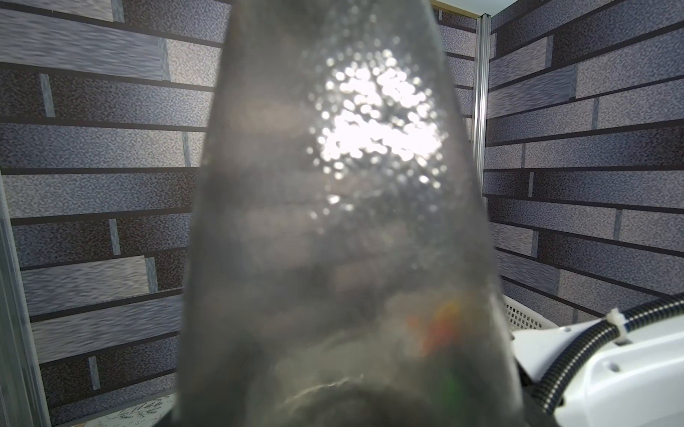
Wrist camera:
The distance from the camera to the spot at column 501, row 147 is 82.6 centimetres.
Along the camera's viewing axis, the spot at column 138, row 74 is 51.8 centimetres out.
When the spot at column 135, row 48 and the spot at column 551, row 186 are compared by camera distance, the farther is the spot at column 551, row 186.
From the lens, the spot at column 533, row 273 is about 76.7 centimetres away.
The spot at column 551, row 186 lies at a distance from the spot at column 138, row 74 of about 105.4 centimetres.
